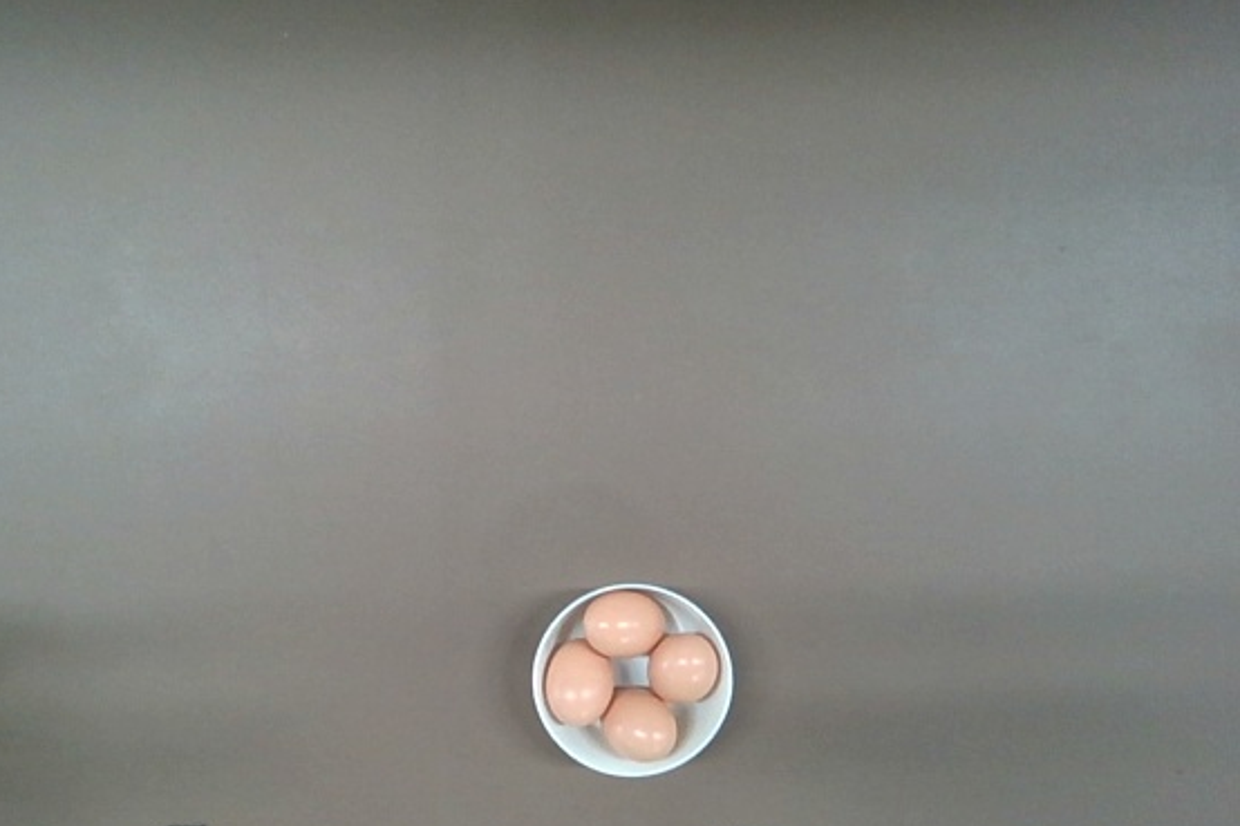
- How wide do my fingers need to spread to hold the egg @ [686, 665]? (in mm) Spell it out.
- Forty-one millimetres.
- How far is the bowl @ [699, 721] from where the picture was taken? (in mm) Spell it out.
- Five hundred twenty-eight millimetres.
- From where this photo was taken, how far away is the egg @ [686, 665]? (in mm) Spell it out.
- Five hundred fourteen millimetres.
